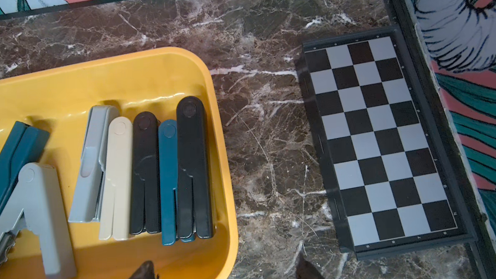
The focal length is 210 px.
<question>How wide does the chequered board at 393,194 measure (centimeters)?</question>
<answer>About 11.4 centimeters.</answer>
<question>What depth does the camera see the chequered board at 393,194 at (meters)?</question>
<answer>About 0.233 meters.</answer>
